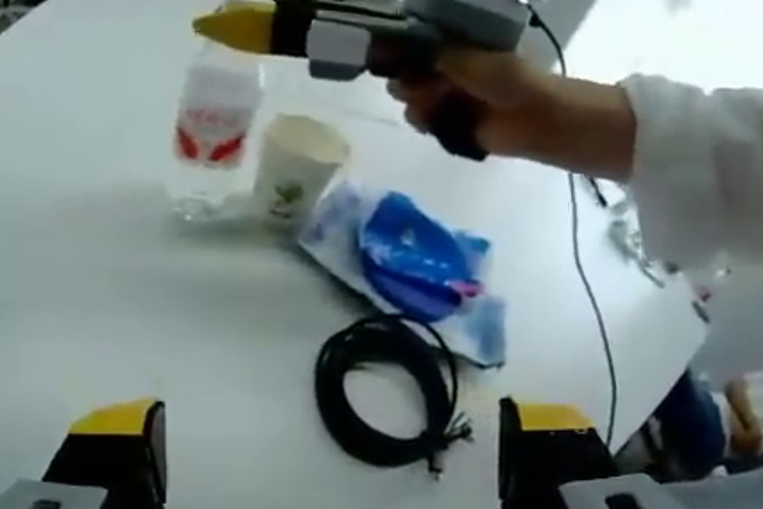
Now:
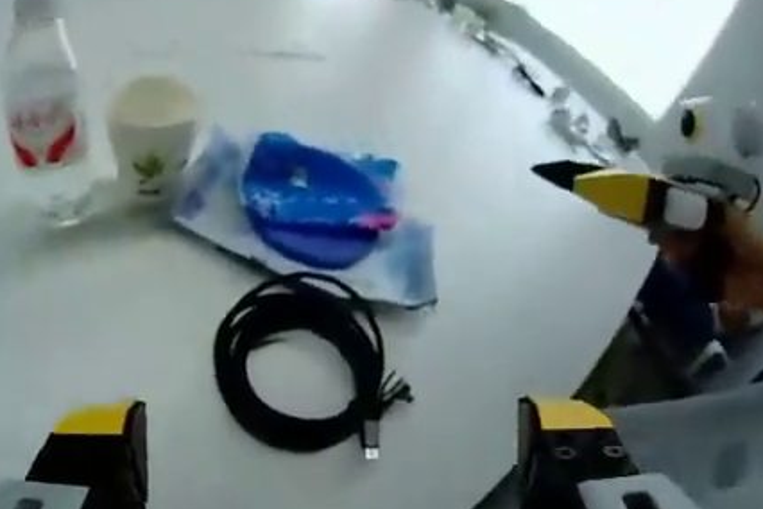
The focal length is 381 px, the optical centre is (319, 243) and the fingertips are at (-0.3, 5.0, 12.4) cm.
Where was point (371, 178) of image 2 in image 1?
[464, 251]
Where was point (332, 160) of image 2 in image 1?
[436, 229]
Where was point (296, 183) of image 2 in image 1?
[404, 241]
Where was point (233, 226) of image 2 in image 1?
[347, 263]
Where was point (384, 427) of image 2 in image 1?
[448, 458]
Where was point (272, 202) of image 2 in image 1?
[383, 252]
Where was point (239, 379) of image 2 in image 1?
[336, 391]
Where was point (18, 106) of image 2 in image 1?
[203, 102]
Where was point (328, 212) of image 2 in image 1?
[427, 271]
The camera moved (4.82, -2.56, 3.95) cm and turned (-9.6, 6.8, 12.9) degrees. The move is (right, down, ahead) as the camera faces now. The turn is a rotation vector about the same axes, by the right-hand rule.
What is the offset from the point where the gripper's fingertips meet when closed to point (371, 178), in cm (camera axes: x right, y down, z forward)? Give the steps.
Match in image 1: (464, 251)
Lens distortion: too large to triangulate
Depth by eye ≈ 33.1 cm
Right of the camera = (x − centre x) × depth / focal length = (371 − 319) × 33.1 / 381 = 4.5 cm
Down from the camera = (y − centre y) × depth / focal length = (178 − 243) × 33.1 / 381 = -5.6 cm
Offset = (right, down, depth) − fingertips = (4.5, -5.6, 33.1) − (-0.3, 5.0, 12.4) = (4.8, -10.6, 20.7) cm
If I closed now, would that point be between the fingertips? no
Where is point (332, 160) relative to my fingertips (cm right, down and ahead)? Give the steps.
Match in image 1: (436, 229)
Lens distortion: too large to triangulate
Depth by eye ≈ 32.0 cm
Right of the camera = (x − centre x) × depth / focal length = (332 − 319) × 32.0 / 381 = 1.1 cm
Down from the camera = (y − centre y) × depth / focal length = (160 − 243) × 32.0 / 381 = -7.0 cm
Offset = (right, down, depth) − fingertips = (1.1, -7.0, 32.0) − (-0.3, 5.0, 12.4) = (1.4, -12.0, 19.6) cm
If I closed now, would that point be between the fingertips? no
